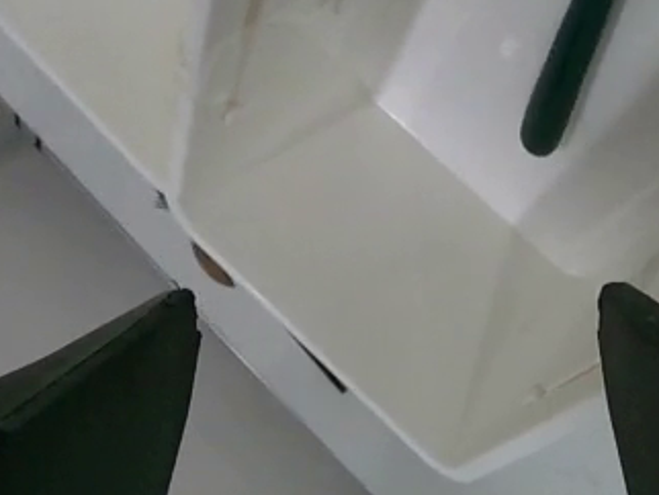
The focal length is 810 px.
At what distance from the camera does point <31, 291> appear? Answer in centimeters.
79.5

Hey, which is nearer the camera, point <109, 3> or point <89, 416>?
point <89, 416>

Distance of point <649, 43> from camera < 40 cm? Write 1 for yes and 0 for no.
1

